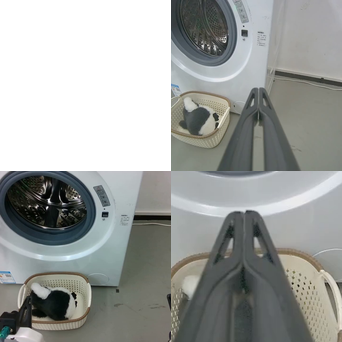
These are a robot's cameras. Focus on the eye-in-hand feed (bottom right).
Which is farther away in this picture, the spot at (x=318, y=185) or the spot at (x=308, y=287)?
=> Farther: the spot at (x=308, y=287)
what depth is the spot at (x=318, y=197) at
Round it.
=> Roughly 0.49 m from the viewpoint.
Could you work out the distance between the spot at (x=318, y=197) and the spot at (x=193, y=197)? Round it.
=> It comes to 0.22 m.
